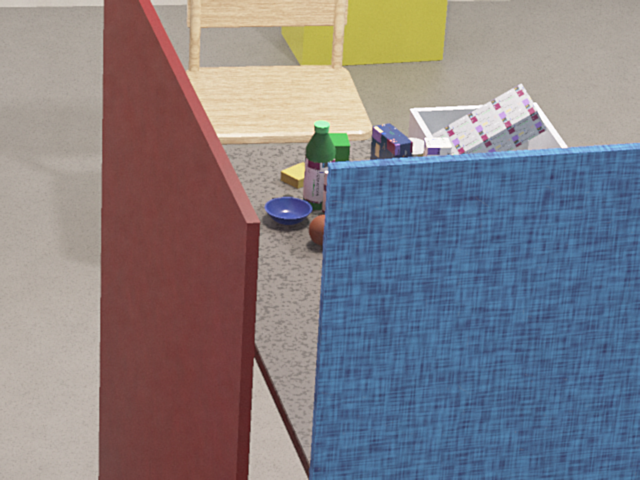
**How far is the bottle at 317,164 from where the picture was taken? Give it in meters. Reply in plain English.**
The bottle at 317,164 sits about 4.53 m away.

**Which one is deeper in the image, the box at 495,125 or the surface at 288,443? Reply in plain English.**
It's the surface at 288,443.

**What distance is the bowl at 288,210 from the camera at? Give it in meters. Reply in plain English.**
Estimated at 4.55 m.

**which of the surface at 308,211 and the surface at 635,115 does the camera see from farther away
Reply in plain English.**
The surface at 635,115, it's more distant.

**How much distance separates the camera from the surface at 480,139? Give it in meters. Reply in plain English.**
Looks like 4.52 m.

